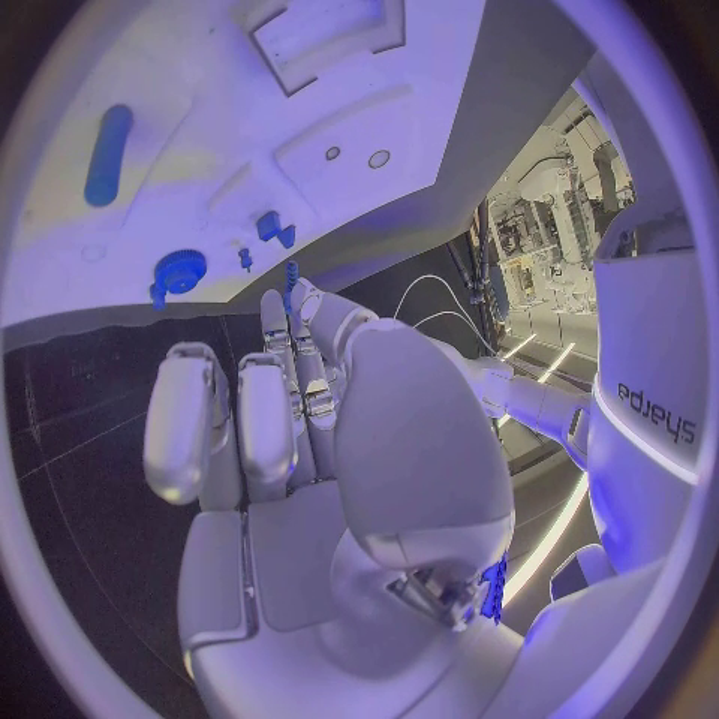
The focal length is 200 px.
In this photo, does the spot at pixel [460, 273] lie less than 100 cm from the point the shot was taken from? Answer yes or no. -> Yes.
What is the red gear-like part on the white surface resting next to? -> The gear-like part is blue, not red, and it sits near the edge of the white surface close to some other small blue parts.
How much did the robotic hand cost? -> The photo can't show what the hand cost, so I can't tell.
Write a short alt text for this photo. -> Fisheye view of a pale robotic hand reaching toward small blue parts on a white work surface.
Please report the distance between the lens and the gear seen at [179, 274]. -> 15.8 cm.
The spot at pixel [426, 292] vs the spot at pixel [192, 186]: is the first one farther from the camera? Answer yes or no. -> Yes.
